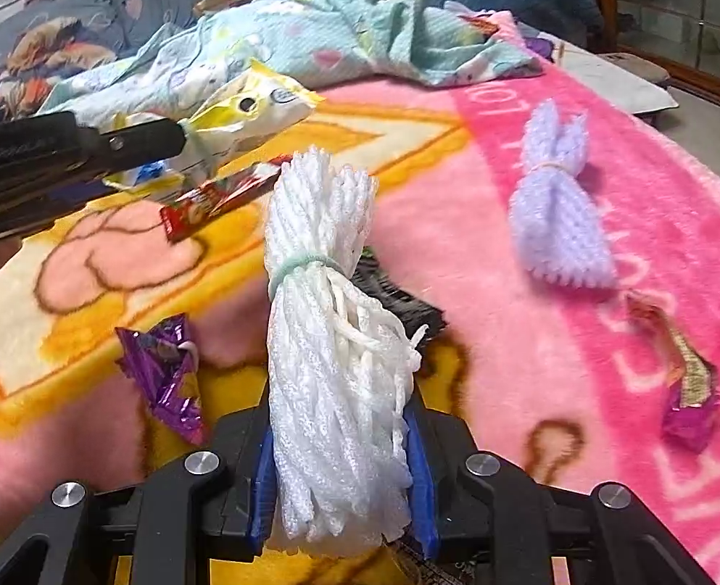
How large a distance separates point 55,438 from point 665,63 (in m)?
2.624

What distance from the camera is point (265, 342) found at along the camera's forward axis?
0.225 metres

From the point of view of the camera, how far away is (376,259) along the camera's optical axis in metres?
0.240

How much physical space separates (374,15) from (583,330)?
40.9 centimetres

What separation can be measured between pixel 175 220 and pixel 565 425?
10.97 inches

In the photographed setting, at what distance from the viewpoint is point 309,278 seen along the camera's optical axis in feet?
0.375

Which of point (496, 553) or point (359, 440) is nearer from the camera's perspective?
point (496, 553)

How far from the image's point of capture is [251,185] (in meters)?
0.317

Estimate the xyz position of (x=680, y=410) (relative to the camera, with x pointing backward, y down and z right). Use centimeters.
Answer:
(-13.8, 4.8, 12.7)

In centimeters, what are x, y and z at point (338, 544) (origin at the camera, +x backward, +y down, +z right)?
(-8.0, 5.1, -0.4)

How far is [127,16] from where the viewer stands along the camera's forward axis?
1824 millimetres

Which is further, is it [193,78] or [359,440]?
[193,78]

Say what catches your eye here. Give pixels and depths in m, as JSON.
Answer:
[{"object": "magenta twisted wrapper", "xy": [687, 388], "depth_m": 0.140}, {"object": "blanket", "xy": [708, 258], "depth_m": 0.210}]

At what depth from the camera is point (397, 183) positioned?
309 millimetres

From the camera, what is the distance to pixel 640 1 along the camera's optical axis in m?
1.642

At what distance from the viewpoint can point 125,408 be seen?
206mm

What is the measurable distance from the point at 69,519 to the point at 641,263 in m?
0.273

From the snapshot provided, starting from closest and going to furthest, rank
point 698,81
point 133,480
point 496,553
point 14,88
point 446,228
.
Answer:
point 496,553, point 133,480, point 446,228, point 14,88, point 698,81
